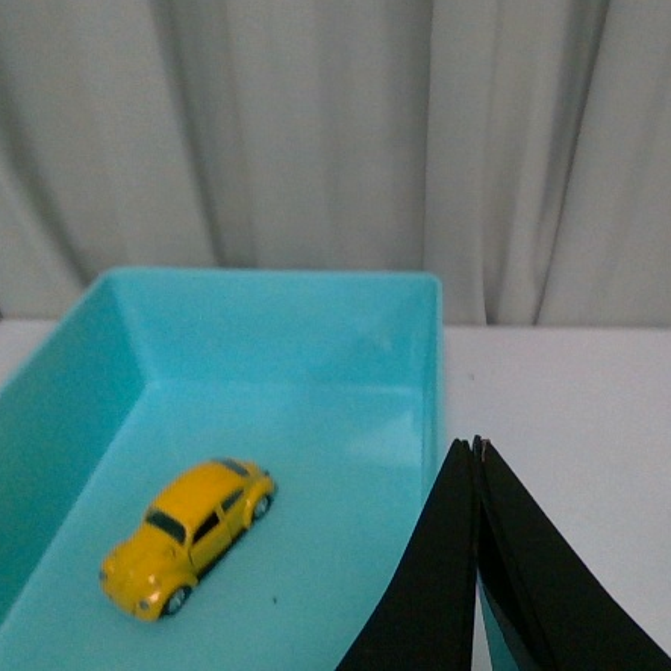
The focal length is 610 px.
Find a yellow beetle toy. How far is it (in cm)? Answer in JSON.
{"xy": [190, 536], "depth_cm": 31.3}
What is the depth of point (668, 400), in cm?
47.8
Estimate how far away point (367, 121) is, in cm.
43.3
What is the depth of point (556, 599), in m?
0.07
